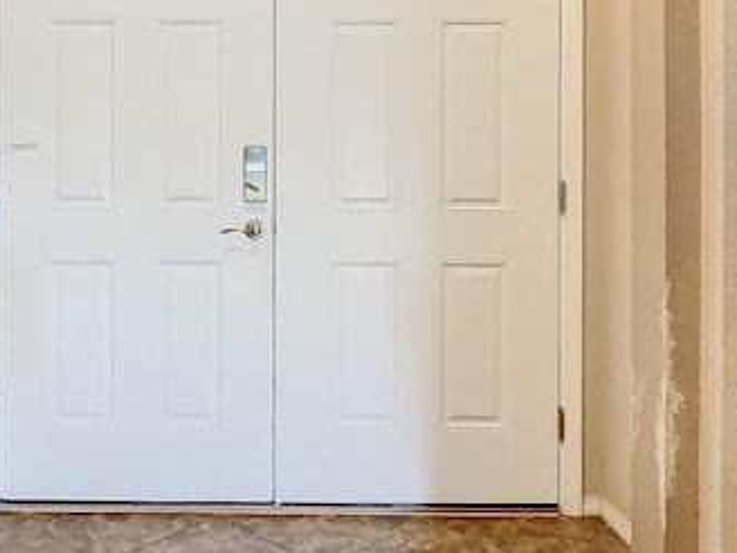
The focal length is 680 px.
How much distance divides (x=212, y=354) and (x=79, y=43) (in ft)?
3.65

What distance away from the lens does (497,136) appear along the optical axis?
228cm

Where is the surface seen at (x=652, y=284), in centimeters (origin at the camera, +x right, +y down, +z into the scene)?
(71, 1, 190)

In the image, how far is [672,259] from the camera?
185cm

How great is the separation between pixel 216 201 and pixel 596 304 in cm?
128

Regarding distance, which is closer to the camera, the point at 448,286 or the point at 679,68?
the point at 679,68

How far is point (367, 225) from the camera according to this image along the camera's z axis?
7.43ft

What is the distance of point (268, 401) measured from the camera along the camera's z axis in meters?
2.30

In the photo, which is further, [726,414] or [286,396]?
[286,396]

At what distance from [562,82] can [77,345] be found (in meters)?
1.80

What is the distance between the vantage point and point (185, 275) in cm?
221

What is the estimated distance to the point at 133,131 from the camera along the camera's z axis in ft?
6.96

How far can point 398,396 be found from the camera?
7.69ft

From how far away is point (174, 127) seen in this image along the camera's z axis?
7.02ft

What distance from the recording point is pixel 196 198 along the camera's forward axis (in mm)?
2182

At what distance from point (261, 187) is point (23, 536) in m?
1.30

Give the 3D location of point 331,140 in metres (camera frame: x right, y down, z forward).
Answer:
(-0.13, -0.45, 2.21)

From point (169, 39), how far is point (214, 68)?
177mm

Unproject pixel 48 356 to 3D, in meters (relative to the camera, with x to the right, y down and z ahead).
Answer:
(-1.06, 0.26, 2.18)

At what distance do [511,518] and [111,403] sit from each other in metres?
1.35

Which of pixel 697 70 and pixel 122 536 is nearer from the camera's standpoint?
pixel 697 70
